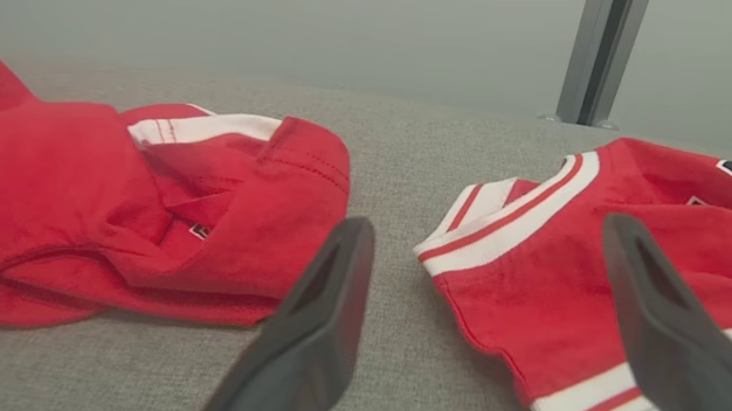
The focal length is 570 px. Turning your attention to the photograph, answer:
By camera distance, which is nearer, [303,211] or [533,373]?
[533,373]

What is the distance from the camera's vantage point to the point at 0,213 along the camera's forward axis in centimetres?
22.7

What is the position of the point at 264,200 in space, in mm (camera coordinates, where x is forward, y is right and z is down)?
(212, -34, -2)

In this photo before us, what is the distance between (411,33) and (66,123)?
457 mm

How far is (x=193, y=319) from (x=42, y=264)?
0.054 m

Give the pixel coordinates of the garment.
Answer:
(686, 260)

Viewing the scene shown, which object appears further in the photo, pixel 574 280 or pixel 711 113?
pixel 711 113

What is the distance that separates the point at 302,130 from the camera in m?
0.221

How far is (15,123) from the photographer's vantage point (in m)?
0.269

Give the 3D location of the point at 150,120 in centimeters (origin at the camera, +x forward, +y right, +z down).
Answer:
(27.0, -9.0, -3.7)

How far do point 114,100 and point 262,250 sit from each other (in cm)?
22.9

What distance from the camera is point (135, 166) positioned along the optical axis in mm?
245

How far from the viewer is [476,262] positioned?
0.211 m

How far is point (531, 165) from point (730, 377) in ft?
0.930

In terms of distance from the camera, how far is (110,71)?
0.436 meters

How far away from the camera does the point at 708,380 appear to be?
0.062m

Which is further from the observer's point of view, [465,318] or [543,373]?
[465,318]

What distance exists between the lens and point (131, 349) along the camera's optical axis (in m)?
0.217
